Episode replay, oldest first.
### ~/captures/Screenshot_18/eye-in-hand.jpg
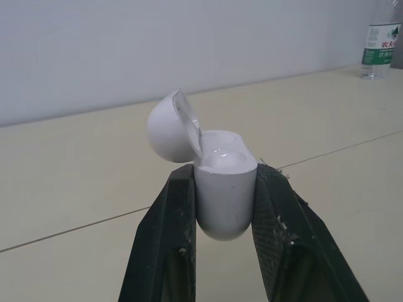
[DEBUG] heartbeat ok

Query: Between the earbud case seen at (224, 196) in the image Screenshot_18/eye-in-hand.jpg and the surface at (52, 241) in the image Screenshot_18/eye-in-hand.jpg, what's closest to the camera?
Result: The earbud case seen at (224, 196) in the image Screenshot_18/eye-in-hand.jpg.
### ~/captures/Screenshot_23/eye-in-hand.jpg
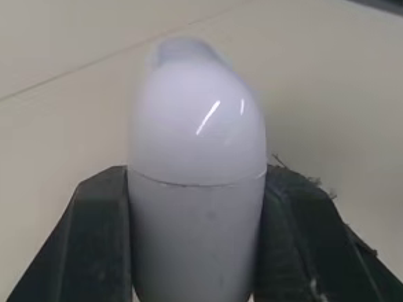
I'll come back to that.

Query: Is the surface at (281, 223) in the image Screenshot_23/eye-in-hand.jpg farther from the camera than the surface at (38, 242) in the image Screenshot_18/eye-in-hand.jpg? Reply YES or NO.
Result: NO.
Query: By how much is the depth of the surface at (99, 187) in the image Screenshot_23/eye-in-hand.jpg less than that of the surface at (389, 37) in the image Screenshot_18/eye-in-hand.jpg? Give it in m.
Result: 0.530 meters.
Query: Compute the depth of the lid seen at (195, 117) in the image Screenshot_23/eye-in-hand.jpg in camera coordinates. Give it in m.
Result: 0.074 meters.
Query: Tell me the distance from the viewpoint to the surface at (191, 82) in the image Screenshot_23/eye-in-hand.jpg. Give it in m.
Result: 0.077 meters.
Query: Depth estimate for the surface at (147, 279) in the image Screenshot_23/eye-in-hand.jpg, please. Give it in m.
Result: 0.079 meters.
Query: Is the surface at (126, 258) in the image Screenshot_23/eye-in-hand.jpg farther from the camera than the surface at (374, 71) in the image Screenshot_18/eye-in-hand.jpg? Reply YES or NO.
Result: NO.
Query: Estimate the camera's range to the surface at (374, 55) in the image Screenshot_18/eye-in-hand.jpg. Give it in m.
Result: 0.637 meters.
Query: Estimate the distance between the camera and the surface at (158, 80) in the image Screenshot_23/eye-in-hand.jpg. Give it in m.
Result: 0.078 meters.
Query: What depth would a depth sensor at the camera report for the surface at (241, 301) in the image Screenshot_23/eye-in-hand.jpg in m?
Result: 0.081 meters.
